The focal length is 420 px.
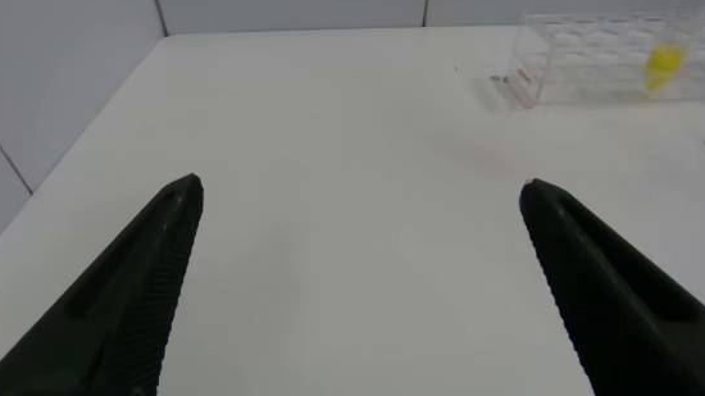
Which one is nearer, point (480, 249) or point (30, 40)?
point (480, 249)

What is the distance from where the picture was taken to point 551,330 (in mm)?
256

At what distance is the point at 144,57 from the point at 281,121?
0.853 feet

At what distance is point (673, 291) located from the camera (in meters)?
0.079

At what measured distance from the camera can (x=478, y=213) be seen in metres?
0.329

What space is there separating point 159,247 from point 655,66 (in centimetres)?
52.5

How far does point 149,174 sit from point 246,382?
21.9 centimetres

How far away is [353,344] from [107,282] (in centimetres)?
19.0

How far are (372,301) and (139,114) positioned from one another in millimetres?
335

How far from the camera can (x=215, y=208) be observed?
0.328 meters

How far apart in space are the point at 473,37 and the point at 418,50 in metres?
0.089

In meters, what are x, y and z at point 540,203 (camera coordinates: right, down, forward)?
(0.047, 0.001, 0.108)

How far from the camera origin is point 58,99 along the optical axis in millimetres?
373

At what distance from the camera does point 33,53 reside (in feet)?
1.123

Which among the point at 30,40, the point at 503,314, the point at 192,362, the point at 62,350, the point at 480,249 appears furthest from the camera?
the point at 30,40

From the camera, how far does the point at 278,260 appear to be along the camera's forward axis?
29.0 cm

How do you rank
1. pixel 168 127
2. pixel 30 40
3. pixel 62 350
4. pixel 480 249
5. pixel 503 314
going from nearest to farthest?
pixel 62 350
pixel 503 314
pixel 480 249
pixel 30 40
pixel 168 127

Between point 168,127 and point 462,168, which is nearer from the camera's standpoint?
point 462,168

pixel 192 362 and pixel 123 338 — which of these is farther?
pixel 192 362

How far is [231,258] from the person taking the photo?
291mm

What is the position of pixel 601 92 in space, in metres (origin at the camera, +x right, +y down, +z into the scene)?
(0.267, -0.113, 0.464)

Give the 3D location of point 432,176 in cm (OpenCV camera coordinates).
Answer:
(6.8, -1.9, 36.3)

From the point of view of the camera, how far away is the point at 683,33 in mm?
446
